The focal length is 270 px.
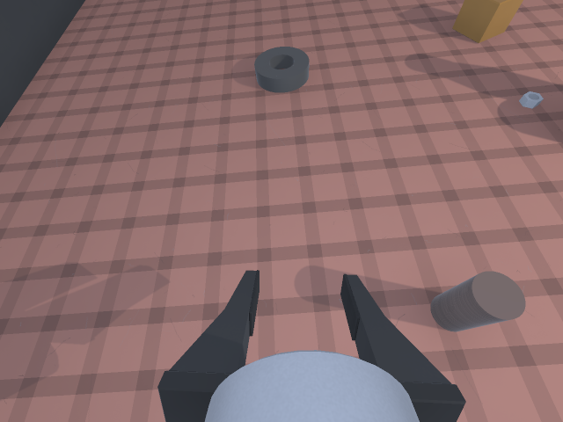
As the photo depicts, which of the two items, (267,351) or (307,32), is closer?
(267,351)

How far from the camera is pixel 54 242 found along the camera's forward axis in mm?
254

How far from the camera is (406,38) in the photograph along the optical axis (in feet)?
1.24

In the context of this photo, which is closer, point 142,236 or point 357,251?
point 357,251

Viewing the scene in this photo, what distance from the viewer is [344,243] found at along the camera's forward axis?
23.2 cm

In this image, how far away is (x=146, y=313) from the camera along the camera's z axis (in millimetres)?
214

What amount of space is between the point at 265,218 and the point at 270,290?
2.63 inches

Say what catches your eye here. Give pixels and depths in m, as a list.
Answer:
- cylinder (478,302): 0.147 m
- cube (485,18): 0.340 m
- nut (530,99): 0.289 m

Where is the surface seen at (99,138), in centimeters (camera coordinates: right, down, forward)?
(-21.8, -8.7, 32.1)

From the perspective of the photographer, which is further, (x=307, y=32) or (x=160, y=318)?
(x=307, y=32)

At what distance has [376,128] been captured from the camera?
0.30 metres

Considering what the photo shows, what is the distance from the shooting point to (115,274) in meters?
0.23

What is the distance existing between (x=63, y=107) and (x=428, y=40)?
50.4 centimetres

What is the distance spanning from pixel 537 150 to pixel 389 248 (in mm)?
190

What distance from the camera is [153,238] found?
248 mm

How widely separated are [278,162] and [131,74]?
0.905 ft

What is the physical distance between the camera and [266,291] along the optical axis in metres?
0.22

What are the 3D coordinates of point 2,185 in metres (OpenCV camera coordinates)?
(-0.307, -0.028, 0.294)
